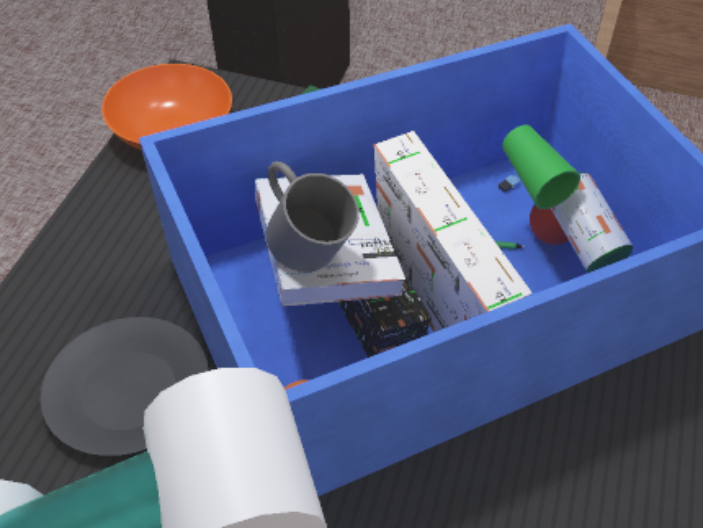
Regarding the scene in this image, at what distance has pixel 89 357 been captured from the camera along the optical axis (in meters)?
1.04

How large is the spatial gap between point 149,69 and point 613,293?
82.1 cm

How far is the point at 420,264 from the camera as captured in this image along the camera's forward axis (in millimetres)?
1005

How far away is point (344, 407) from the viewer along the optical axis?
0.80m

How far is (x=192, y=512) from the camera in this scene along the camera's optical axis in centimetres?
48.3

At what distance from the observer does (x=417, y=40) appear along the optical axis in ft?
9.41

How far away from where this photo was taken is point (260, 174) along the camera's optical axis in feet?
3.55

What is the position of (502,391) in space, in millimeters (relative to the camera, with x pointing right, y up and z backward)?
(174, -146, -936)

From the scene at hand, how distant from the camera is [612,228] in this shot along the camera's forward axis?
3.358 feet

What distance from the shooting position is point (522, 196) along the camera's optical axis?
4.013 feet

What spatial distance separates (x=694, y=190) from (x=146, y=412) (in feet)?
2.38

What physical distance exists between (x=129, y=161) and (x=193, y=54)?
163.2 cm

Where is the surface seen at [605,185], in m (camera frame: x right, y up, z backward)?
(0.361, 0.112, -1.153)

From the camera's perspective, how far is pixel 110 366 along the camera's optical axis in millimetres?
1036

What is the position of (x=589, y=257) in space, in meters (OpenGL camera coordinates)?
(0.301, 0.009, -1.026)

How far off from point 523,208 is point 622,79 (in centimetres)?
23.9
